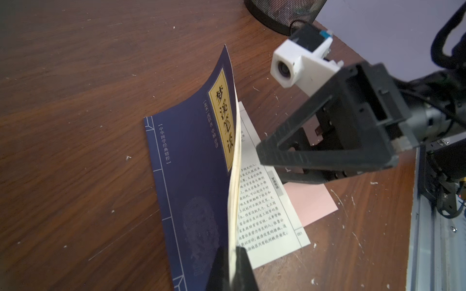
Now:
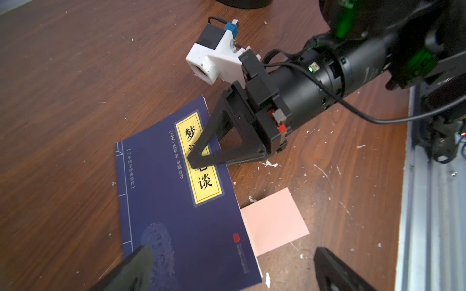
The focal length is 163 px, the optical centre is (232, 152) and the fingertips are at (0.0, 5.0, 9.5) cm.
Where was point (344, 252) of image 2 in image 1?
[354, 287]
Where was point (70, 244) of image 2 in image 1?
[64, 212]
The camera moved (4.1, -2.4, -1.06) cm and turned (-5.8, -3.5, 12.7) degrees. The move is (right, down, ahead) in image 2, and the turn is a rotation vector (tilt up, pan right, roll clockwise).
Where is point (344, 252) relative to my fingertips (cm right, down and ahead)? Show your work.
Match in image 1: (354, 287)
Lens distortion: small
Without the rotation = (354, 287) rotated by (5.8, 3.5, -12.7) degrees = (386, 238)
Shift in x = 386 - 344 = 42 px
Pixels from centre = 386 - 232 = 154 px
Depth = (focal length × move right - pixels from centre × move ahead) / shift = (163 × 4.1 - 154 × (-1.06)) / 42 = (668.3 - (-163.24)) / 42 = 831.54 / 42 = 19.8 cm
Right of the camera ≈ 13.5 cm
Down from the camera ≈ 11.4 cm
From the fingertips = (right, down, depth) - fingertips = (13.5, 11.4, 19.8) - (0.0, 5.0, 9.5) = (13.5, 6.4, 10.3) cm
Between the fingers? no
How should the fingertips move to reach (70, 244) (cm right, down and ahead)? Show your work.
Match in image 1: (64, 212)
Lens distortion: small
Without the rotation = (64, 212) rotated by (5.8, 3.5, -12.7) degrees = (103, 222)
Shift in x = 103 - 70 = 33 px
Pixels from centre = 103 - 232 = -129 px
Depth = (focal length × move right - pixels from centre × move ahead) / shift = (163 × 4.1 - (-129) × (-1.06)) / 33 = (668.3 - 136.74) / 33 = 531.56 / 33 = 16.1 cm
Right of the camera ≈ -16.2 cm
Down from the camera ≈ 8.5 cm
From the fingertips = (right, down, depth) - fingertips = (-16.2, 8.5, 16.1) - (0.0, 5.0, 9.5) = (-16.2, 3.5, 6.6) cm
Between the fingers? no
